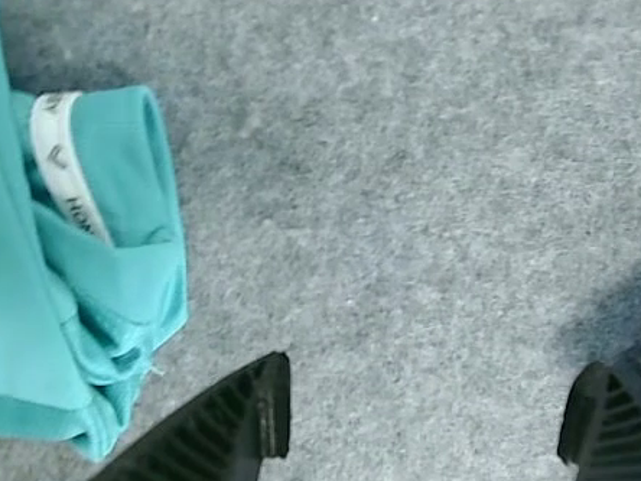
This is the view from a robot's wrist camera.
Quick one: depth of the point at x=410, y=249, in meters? The camera sees the point at x=410, y=249 at a depth of 0.201 meters.
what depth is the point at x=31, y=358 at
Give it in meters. Measured from the camera, the point at x=31, y=358 is 0.158 meters away.
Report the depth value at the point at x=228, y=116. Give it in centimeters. In this image, the depth of the point at x=228, y=116 is roughly 19.3 centimeters.
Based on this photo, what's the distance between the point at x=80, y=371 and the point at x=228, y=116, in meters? The estimated distance from the point at x=228, y=116 to the point at x=80, y=371 is 0.081 meters.
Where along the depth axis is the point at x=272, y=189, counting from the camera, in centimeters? Along the camera's viewing axis, the point at x=272, y=189 is 19.6 centimeters out.
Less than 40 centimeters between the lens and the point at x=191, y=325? yes
